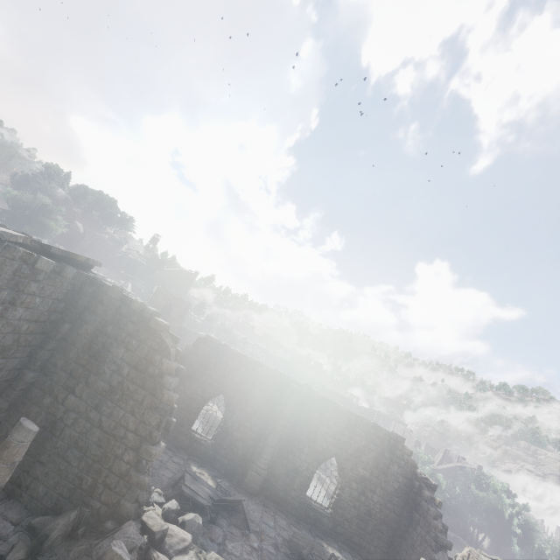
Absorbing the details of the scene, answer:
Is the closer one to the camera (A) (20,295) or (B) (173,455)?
(A) (20,295)

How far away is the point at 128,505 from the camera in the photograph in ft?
28.5

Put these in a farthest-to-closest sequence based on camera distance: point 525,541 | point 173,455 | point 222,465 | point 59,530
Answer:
point 525,541, point 222,465, point 173,455, point 59,530

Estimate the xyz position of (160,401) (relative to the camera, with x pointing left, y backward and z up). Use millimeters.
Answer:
(4079, -9562, -4139)

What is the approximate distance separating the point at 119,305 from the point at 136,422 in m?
4.14

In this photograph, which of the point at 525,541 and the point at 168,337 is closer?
the point at 168,337

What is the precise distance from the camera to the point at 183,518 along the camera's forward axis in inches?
408

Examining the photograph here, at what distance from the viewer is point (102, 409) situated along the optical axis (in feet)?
30.9

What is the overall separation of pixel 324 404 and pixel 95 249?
75643mm

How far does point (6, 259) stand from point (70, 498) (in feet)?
24.6

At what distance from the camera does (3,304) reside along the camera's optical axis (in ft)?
25.7

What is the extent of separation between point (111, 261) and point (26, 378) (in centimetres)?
7575

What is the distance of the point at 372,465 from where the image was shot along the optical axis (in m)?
17.8

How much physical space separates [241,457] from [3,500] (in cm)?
1185

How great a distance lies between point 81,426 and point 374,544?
58.9 ft

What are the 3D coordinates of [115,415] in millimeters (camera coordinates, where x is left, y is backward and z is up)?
(5498, -9383, -4530)

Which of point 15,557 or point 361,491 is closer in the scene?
point 15,557

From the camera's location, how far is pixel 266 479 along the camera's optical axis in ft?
57.2

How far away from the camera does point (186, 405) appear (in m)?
18.3

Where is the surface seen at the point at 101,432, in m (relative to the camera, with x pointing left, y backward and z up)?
(5.90, -9.23, -5.03)

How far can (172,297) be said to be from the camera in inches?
1761

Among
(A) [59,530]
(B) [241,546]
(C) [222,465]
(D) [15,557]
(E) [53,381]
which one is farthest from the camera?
(C) [222,465]

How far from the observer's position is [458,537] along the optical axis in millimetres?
51781
